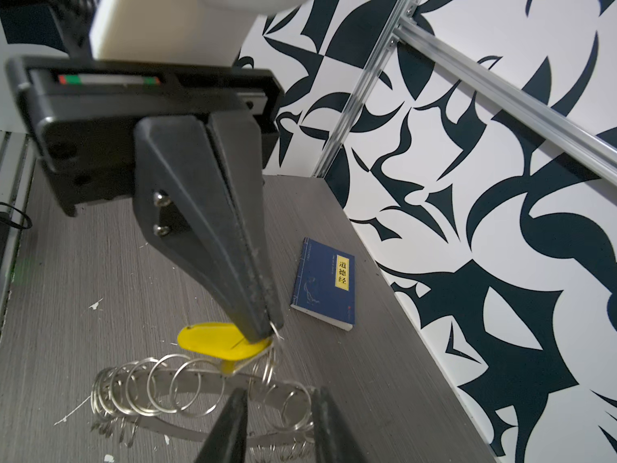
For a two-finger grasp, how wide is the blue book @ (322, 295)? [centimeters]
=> Approximately 13.0 centimeters.
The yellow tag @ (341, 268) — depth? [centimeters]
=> Approximately 62.0 centimeters.
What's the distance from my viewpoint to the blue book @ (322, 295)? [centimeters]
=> Approximately 55.7 centimeters.
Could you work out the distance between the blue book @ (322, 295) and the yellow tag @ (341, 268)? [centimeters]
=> Approximately 9.4 centimeters.
